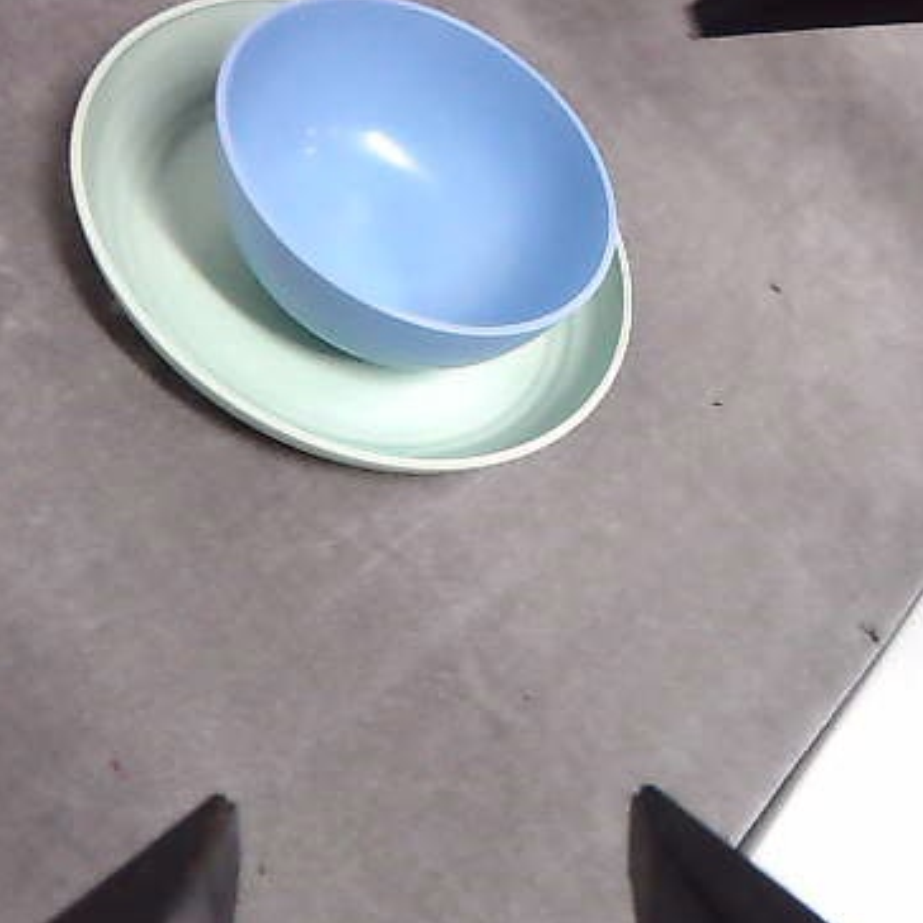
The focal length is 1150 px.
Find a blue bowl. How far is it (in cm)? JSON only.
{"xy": [422, 204], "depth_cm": 43.4}
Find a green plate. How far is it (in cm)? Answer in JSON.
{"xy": [145, 166], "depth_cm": 38.7}
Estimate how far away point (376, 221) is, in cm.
42.7
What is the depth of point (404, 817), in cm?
33.2
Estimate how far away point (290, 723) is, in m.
0.331
